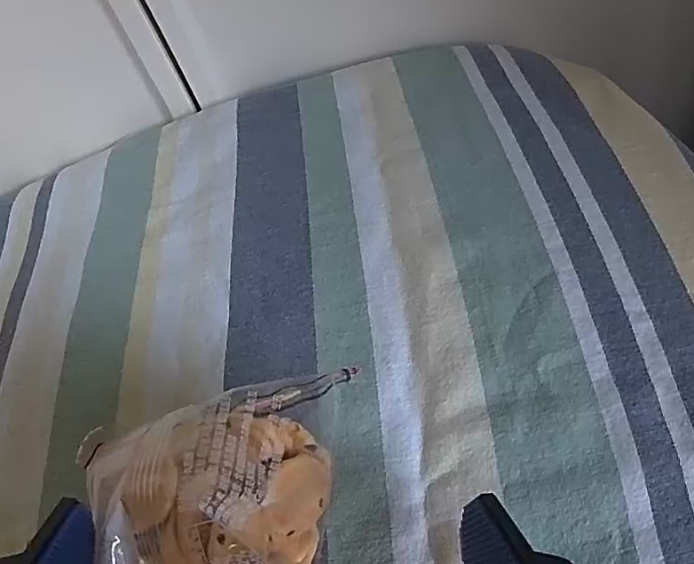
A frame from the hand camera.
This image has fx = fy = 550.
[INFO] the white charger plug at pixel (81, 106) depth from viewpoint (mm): No white charger plug in this image
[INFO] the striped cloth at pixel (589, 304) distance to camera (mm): 161
